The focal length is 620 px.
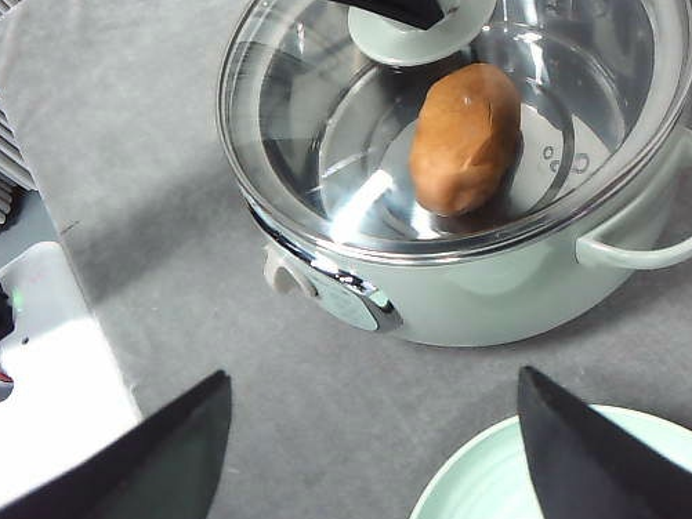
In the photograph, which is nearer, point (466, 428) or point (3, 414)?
point (466, 428)

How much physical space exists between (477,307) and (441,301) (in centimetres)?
1.8

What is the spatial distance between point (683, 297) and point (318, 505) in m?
0.246

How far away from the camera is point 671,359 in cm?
34.6

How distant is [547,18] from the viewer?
36.7 centimetres

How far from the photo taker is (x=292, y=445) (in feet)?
1.298

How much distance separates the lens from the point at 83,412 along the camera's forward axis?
45.4 cm

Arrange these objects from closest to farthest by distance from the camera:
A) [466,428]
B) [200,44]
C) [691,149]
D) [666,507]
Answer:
[666,507], [691,149], [466,428], [200,44]

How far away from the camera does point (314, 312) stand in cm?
43.0

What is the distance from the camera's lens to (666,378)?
343 mm

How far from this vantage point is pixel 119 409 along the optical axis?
1.462 feet

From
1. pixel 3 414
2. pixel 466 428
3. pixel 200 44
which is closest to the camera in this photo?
pixel 466 428

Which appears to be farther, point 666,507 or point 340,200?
point 340,200

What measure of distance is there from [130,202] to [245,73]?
0.214 m

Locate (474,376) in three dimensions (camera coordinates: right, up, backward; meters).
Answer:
(0.078, -0.071, -0.378)

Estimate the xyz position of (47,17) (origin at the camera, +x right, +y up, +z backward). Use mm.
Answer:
(-317, 259, -675)

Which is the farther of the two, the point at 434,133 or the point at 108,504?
the point at 434,133

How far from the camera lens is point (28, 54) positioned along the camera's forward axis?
2.155 feet

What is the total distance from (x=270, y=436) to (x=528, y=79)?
0.930ft

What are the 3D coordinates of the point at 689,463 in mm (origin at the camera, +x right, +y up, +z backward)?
(171, -101, -308)

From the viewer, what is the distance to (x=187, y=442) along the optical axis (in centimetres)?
10.1

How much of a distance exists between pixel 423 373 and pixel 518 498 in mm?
89

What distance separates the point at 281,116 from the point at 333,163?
5.8cm
